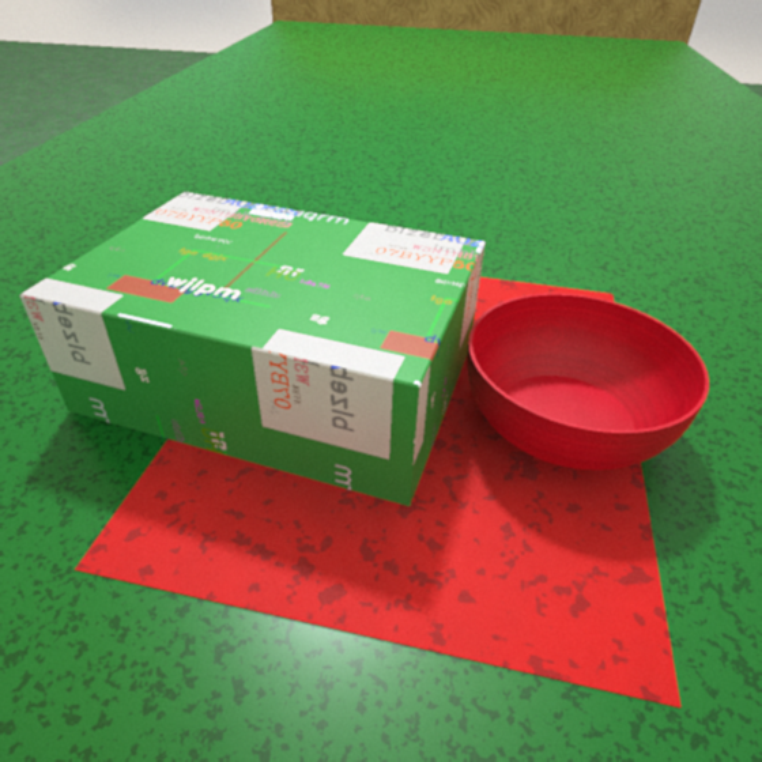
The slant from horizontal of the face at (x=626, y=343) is 73 deg.
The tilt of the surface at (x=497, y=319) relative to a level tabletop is 86 deg.
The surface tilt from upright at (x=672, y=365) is 10 deg.
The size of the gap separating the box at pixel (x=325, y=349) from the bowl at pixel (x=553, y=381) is 0.5 cm.
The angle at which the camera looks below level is 39 deg.
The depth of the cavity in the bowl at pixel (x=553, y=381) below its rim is 4.1 cm.
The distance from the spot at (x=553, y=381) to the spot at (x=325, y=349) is 15.2 cm.
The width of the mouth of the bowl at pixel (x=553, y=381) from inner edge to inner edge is 10.6 cm.
